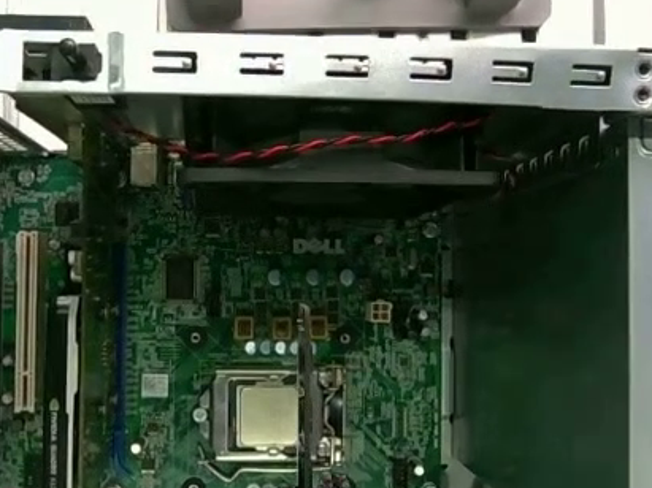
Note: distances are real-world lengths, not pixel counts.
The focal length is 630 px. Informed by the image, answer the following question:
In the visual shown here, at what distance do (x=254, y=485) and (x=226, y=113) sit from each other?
0.205 meters

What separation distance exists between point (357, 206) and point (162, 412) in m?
0.143

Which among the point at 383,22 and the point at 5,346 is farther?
the point at 383,22

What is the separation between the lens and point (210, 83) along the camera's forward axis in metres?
0.159

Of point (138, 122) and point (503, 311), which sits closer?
point (138, 122)

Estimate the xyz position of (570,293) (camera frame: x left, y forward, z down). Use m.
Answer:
(-0.082, 0.220, 0.017)

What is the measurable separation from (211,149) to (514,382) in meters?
0.162

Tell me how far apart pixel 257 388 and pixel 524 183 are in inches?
6.06

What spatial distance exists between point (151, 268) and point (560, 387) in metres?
0.191

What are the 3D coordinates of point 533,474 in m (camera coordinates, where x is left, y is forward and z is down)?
(-0.079, 0.243, 0.088)

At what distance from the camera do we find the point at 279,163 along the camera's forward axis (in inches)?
6.86

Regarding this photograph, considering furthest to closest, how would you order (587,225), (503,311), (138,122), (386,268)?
(386,268) → (503,311) → (587,225) → (138,122)

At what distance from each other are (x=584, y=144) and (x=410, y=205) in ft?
0.205

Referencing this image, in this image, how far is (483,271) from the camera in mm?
297

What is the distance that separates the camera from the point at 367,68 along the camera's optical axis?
16.5 cm

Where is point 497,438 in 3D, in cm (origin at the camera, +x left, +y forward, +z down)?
(-7.4, 27.7, 8.4)

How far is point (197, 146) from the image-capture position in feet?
0.575

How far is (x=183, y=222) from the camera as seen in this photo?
310mm

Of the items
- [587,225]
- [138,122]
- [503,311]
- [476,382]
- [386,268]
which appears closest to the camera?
[138,122]

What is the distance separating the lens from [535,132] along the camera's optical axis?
0.226 meters

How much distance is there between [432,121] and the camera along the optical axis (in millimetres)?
180

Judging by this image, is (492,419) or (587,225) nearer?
(587,225)

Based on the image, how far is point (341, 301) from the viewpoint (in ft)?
1.048
